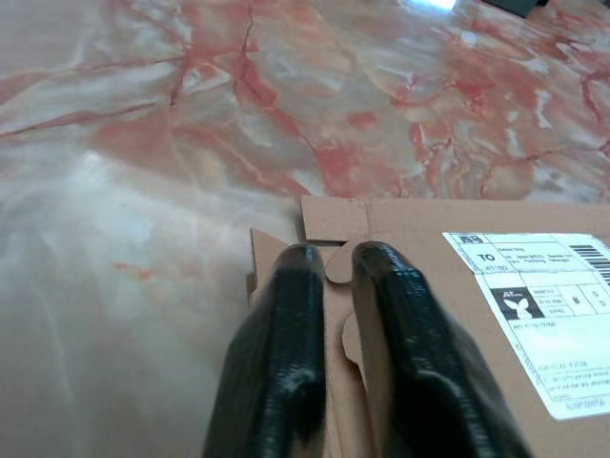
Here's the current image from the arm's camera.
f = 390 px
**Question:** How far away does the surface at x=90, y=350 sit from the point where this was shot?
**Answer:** roughly 135 millimetres

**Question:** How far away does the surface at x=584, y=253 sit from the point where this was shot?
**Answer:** roughly 202 millimetres

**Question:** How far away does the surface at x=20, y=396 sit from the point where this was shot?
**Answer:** roughly 122 millimetres

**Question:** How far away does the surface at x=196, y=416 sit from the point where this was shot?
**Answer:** roughly 127 millimetres

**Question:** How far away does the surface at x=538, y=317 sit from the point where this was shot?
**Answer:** roughly 168 millimetres

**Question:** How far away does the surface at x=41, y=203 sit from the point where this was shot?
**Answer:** roughly 169 millimetres

